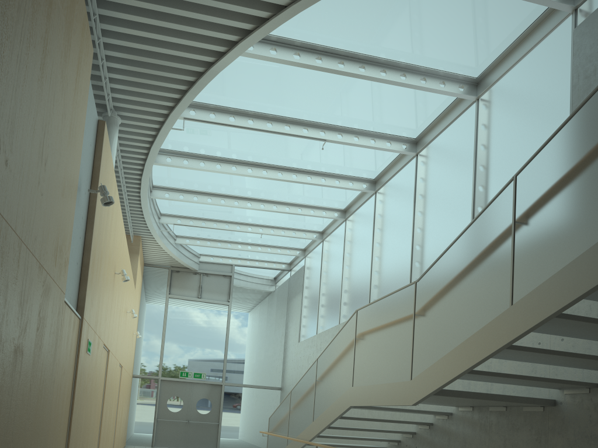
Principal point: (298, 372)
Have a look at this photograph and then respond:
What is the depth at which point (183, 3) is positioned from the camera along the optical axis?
199 inches

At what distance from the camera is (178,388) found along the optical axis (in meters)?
15.6

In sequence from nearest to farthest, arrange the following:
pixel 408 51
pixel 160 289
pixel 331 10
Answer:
pixel 331 10
pixel 408 51
pixel 160 289

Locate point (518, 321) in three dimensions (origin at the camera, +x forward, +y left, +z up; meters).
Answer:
(3.45, -1.53, 0.36)

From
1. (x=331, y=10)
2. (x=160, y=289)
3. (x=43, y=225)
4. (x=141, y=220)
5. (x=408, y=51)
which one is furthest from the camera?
(x=160, y=289)

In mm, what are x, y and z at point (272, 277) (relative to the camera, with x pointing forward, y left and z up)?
(16657, 892, 3192)

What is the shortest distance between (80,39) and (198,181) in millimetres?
7065

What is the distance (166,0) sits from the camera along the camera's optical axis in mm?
5020

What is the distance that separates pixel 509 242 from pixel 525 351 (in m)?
0.84

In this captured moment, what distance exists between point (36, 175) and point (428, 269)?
3.35 metres

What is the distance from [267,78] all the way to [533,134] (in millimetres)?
3633

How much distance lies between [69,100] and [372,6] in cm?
398

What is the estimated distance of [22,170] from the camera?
8.35 ft

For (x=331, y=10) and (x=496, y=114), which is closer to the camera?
(x=331, y=10)

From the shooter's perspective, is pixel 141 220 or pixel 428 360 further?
pixel 141 220

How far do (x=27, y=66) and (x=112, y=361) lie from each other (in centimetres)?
625

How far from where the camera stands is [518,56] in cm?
620

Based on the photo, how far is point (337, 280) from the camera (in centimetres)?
1210

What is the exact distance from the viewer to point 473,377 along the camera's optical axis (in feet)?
14.8

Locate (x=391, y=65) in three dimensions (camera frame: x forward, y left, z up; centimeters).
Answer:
(663, -124, 411)

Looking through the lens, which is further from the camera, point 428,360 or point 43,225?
point 428,360

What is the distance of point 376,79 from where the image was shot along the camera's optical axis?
661 centimetres

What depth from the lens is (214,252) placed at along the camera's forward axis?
15793 millimetres
